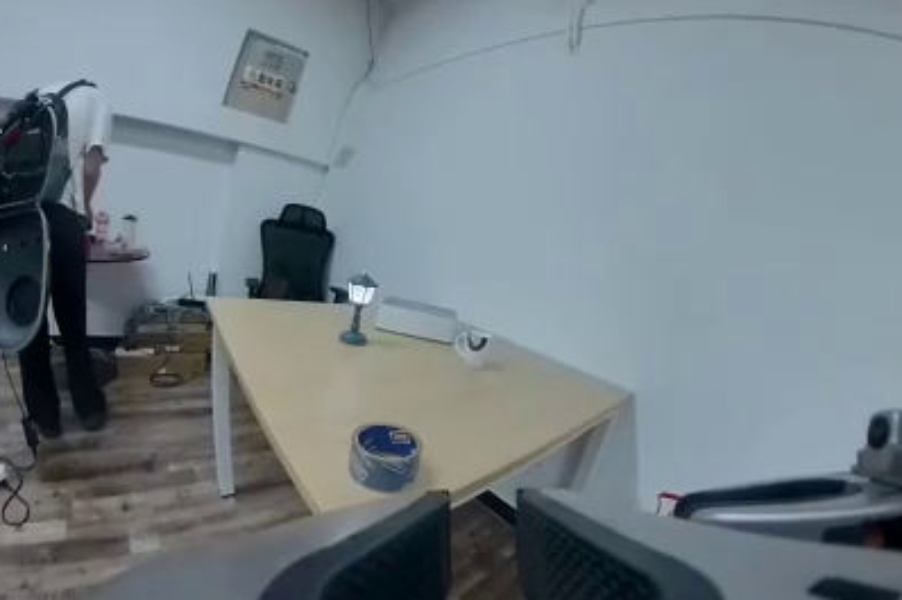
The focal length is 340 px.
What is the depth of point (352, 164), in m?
2.27
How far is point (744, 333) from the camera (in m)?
0.84
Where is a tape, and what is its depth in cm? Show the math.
Position in the image: (370, 472)
Edge pixels: (352, 452), (417, 463)
Apparent size = √((417 - 352)² + (463 - 452)²) = 66 px
True size ≈ 7.8 cm
Depth = focal length · true size / apparent size = 340 · 7.8 / 66 = 40.2 cm
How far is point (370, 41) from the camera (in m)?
2.17
